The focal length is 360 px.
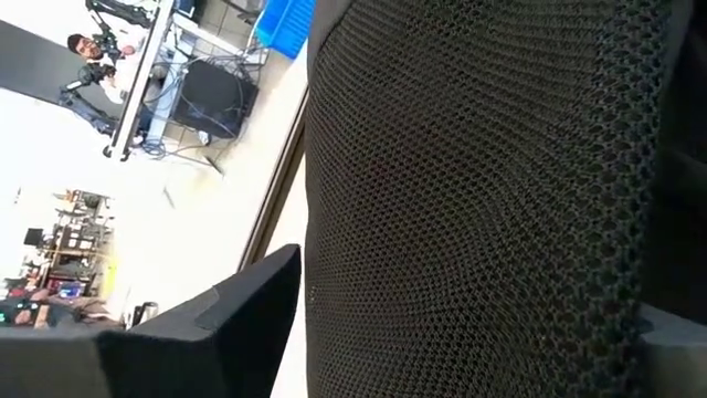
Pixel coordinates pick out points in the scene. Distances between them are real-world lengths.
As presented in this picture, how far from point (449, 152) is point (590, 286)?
0.042 meters

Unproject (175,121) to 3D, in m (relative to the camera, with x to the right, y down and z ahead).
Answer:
(-1.414, -0.636, 2.767)

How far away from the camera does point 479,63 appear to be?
0.287 ft

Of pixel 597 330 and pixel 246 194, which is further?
pixel 246 194

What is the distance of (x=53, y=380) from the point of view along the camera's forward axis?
3.5 cm

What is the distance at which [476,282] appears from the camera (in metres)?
0.080

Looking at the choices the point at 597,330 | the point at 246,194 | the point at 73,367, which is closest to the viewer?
the point at 73,367

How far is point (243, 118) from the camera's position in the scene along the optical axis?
9.557 feet

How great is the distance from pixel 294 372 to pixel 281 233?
0.159m

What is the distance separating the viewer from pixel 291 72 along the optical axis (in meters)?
2.504

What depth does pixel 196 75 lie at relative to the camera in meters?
2.690

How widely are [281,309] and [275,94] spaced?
2716 mm

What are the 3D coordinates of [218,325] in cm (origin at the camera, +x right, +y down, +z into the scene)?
(-2.3, 2.1, 6.0)

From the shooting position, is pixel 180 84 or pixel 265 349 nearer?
pixel 265 349

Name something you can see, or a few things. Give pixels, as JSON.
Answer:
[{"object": "backpack", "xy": [365, 275]}]

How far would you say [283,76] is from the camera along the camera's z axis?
102.00 inches

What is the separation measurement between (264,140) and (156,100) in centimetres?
111.7

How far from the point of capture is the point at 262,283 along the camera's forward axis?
0.255 feet
